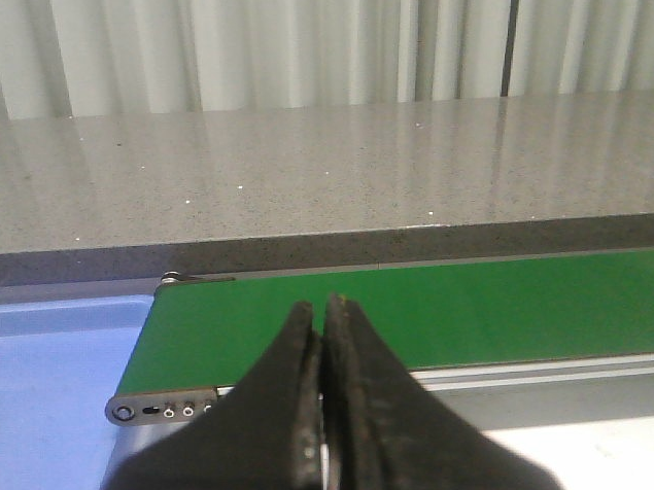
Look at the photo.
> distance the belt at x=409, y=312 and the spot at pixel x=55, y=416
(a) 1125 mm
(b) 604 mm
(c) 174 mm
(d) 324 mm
d
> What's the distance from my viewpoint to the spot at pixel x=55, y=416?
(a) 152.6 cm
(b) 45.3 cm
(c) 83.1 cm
b
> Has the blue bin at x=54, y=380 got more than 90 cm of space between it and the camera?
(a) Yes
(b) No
b
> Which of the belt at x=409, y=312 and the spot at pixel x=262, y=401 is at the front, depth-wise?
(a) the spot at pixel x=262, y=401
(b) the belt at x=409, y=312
a
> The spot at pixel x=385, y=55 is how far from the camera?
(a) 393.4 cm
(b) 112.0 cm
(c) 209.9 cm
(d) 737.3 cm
b
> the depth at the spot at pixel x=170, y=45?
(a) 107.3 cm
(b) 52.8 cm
a
